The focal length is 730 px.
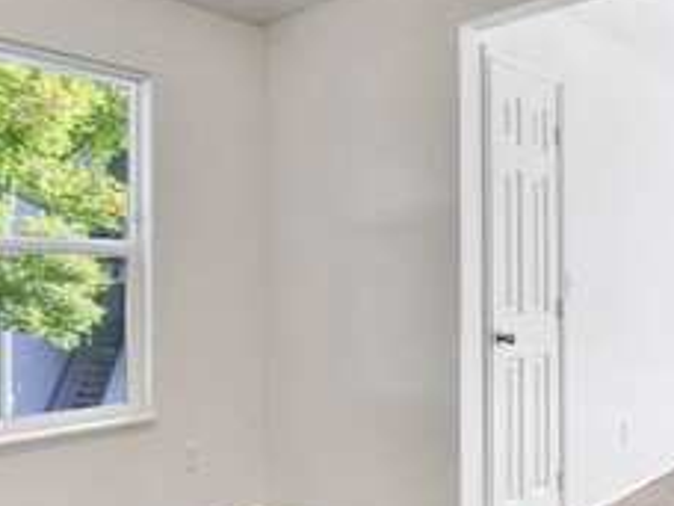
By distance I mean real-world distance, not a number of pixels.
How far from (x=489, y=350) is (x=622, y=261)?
1.44m

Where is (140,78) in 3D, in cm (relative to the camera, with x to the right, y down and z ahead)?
(-92, -78, 332)

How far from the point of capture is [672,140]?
483 cm

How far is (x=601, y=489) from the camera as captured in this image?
12.9ft

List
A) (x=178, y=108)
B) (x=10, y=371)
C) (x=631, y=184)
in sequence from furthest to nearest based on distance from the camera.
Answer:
(x=631, y=184) > (x=178, y=108) > (x=10, y=371)

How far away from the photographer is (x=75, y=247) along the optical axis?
3.09 meters

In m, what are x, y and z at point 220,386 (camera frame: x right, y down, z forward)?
(-0.60, 0.68, 3.58)

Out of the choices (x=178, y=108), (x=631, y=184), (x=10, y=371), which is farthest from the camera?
(x=631, y=184)

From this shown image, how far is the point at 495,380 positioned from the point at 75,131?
2.12 metres

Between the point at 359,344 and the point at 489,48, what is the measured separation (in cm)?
138

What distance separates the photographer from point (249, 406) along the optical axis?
3717 mm

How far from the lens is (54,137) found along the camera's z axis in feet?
10.2

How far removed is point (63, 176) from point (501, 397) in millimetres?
2125

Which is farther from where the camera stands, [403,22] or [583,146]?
[583,146]

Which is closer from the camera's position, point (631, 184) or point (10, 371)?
point (10, 371)

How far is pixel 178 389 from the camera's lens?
3.39 metres

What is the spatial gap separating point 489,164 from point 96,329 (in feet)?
6.09

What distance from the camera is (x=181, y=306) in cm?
342

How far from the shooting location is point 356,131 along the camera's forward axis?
11.4ft

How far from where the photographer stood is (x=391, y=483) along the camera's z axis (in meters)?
3.23

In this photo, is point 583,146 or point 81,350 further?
point 583,146

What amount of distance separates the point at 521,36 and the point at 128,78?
176 cm

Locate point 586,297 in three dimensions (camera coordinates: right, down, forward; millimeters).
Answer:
(1227, 247, 3890)
